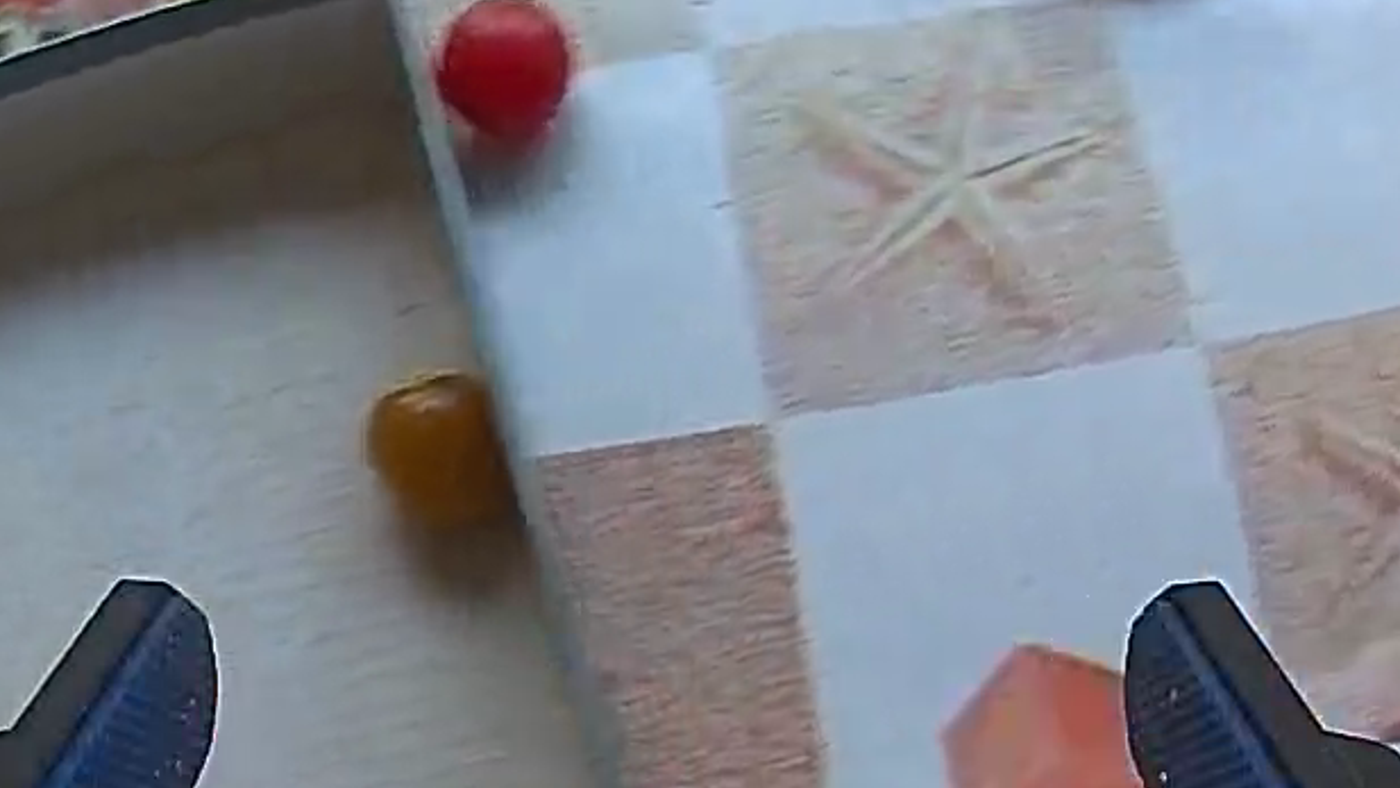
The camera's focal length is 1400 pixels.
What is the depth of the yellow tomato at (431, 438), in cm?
19.6
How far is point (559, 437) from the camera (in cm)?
20.4
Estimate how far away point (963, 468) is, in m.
0.197
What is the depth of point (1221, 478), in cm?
19.3
